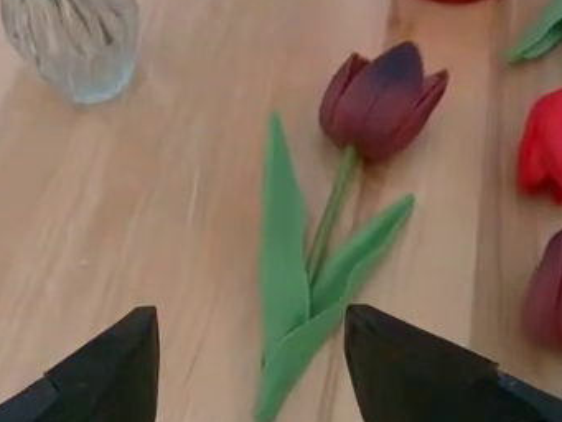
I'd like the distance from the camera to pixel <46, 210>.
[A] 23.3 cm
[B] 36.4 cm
[A]

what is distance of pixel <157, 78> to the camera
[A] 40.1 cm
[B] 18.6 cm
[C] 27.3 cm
[C]

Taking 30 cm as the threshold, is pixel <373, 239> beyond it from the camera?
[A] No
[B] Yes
[A]

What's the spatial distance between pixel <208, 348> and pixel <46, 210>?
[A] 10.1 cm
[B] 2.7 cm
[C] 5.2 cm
[A]

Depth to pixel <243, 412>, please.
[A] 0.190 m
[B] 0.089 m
[A]

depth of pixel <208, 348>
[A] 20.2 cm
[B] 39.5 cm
[A]

